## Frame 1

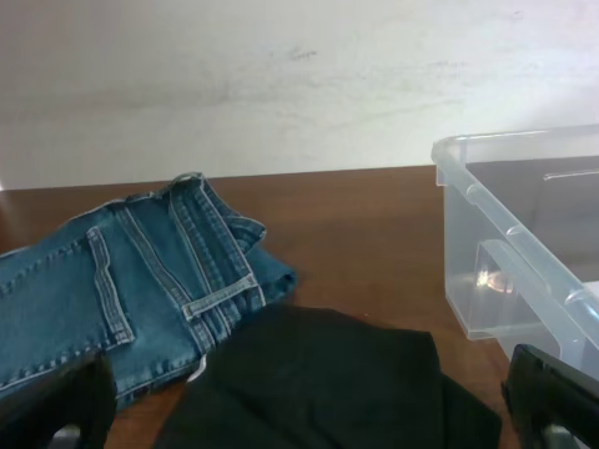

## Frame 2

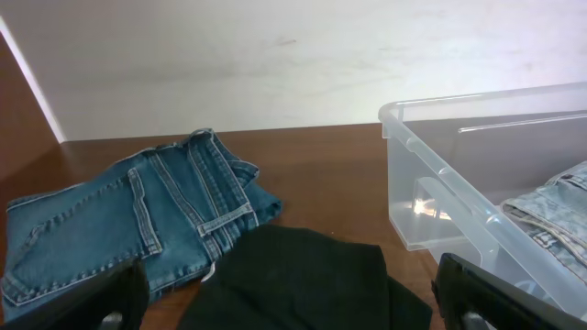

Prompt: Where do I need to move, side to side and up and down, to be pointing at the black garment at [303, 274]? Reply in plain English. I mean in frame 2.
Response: Move the gripper 0.008m to the right and 0.126m down.

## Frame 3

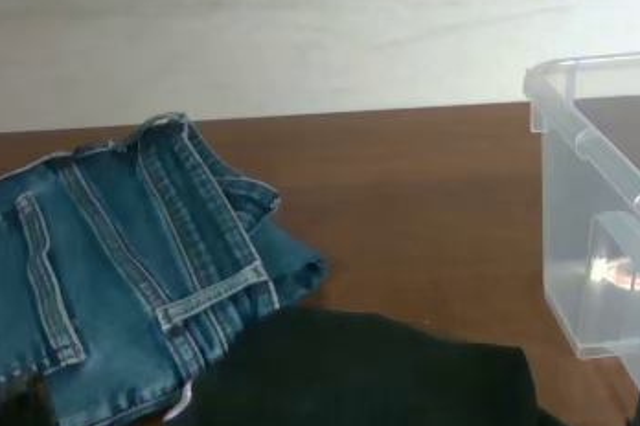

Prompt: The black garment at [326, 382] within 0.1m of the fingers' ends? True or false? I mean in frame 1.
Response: False

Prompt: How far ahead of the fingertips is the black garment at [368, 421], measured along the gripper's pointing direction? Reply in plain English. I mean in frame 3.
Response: 0.111m forward.

